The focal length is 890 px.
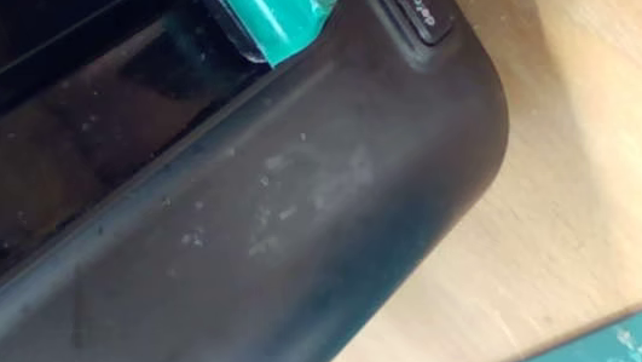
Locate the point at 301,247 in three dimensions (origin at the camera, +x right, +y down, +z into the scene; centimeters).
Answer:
(-0.5, 1.7, 22.5)

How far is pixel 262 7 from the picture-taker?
213 millimetres

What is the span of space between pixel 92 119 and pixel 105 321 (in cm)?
4.4

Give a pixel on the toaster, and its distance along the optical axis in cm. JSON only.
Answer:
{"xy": [180, 306], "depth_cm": 20.1}

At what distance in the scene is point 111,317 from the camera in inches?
7.52

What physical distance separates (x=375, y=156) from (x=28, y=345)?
0.10 m

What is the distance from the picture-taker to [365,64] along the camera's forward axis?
0.25m

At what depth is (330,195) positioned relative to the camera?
9.14 inches

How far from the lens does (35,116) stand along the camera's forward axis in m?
0.19

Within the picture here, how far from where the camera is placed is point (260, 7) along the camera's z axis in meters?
0.21

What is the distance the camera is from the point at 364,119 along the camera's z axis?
0.24 metres

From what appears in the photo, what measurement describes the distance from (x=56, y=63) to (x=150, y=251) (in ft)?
0.15

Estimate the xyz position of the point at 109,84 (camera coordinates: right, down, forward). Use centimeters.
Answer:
(-4.7, -2.2, 20.3)

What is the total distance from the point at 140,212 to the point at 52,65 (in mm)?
37

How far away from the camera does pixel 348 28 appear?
9.70 inches

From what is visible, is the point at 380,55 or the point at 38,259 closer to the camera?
the point at 38,259
